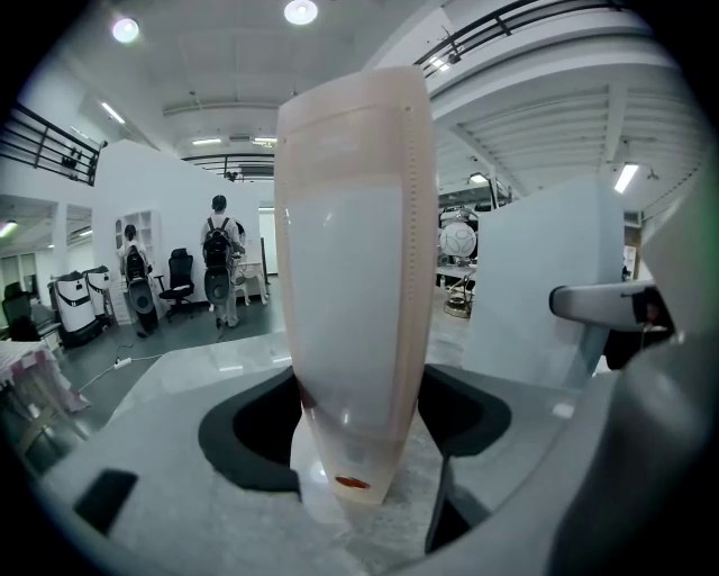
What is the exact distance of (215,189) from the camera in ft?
7.399

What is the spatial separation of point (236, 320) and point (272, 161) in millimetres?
4406

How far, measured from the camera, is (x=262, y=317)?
2.226 meters

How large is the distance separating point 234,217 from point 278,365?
332.0cm

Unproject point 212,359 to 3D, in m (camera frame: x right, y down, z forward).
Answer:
(-0.364, 0.192, 0.323)

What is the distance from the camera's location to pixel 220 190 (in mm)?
2318

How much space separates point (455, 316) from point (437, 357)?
29.7 cm

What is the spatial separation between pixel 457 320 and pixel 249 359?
668 mm

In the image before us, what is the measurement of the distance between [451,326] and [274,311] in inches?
101.16

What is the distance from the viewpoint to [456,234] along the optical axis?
0.528 meters

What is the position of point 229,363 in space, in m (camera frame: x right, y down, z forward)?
(-0.304, 0.192, 0.319)

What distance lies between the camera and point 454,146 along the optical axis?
200.1 cm

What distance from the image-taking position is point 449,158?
7.746ft

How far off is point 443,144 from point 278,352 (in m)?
3.158

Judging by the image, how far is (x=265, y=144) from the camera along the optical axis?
208.53 inches

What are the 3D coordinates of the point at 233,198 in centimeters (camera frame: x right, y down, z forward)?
(-229.2, -152.9, 248.3)

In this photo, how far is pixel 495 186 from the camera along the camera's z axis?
3.531 feet

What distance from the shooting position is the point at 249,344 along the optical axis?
1.333 feet

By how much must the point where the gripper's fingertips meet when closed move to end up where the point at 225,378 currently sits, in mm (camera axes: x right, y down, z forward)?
(-290, 149, 164)
